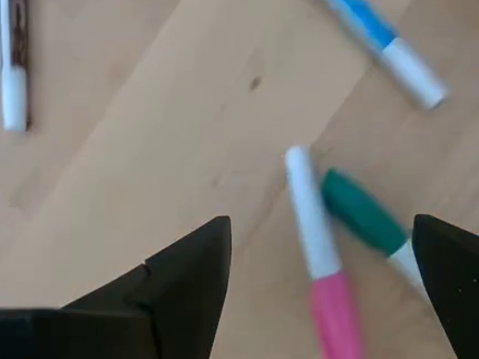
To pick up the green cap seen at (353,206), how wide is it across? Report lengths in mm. about 14 mm
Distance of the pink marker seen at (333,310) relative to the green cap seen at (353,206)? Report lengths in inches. about 1.5 in
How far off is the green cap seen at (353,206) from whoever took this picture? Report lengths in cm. about 13.3 cm
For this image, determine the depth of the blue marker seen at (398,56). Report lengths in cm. about 14.0 cm
